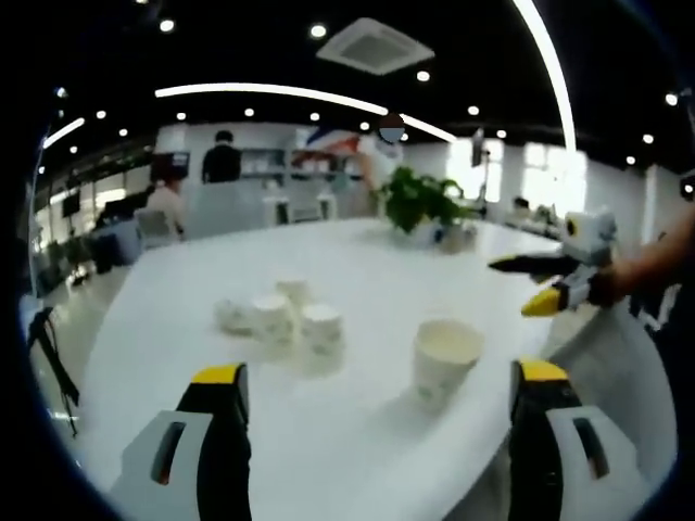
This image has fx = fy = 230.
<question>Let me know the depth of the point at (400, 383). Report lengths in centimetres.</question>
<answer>26.9 centimetres or so.</answer>
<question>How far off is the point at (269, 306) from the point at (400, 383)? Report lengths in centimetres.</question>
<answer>I get 19.2 centimetres.</answer>
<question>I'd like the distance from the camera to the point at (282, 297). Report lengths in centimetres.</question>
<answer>Estimated at 29.3 centimetres.</answer>
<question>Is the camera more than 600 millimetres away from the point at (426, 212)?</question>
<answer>Yes.</answer>
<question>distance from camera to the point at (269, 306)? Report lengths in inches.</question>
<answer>10.5 inches, roughly.</answer>
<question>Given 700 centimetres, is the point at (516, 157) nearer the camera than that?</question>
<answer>Yes.</answer>
